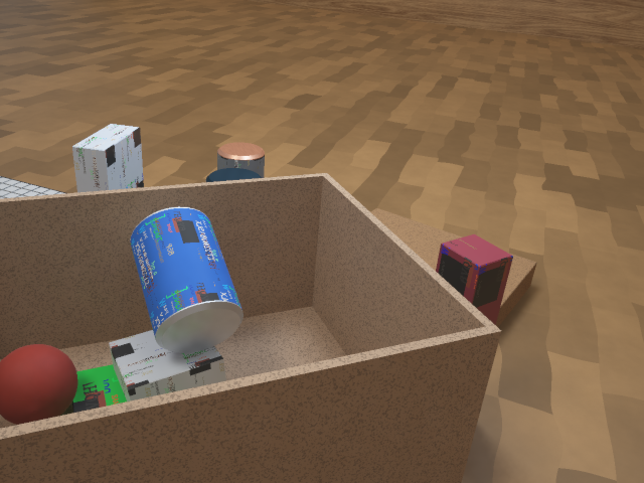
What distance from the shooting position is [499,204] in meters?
1.051

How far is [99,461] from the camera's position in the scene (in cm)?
32.0

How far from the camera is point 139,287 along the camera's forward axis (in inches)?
24.09

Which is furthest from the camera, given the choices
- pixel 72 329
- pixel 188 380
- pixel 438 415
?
pixel 72 329

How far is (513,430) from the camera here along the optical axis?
56.1cm

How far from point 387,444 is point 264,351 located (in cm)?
24.3

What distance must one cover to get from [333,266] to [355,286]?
0.053 metres

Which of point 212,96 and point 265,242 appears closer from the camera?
point 265,242

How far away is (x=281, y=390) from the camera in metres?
0.350

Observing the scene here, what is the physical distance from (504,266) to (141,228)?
1.015 feet

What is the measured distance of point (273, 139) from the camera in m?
1.276

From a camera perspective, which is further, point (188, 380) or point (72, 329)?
point (72, 329)

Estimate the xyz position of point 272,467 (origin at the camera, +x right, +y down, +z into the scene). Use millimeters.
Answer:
(-32, 143, 377)

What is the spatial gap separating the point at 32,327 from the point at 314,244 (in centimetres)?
30.1

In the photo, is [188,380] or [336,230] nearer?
[188,380]

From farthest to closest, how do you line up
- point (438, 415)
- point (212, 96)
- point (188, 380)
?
point (212, 96) > point (188, 380) > point (438, 415)

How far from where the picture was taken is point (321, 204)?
0.651 m

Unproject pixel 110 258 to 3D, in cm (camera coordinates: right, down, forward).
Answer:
(-20.8, 1.6, 58.5)

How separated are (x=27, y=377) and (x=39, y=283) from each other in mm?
125

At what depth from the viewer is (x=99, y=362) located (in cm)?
59.5

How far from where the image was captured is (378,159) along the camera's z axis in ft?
3.984

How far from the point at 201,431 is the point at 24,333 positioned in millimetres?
333

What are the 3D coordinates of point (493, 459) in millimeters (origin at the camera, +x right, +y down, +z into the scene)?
(152, 193, 527)
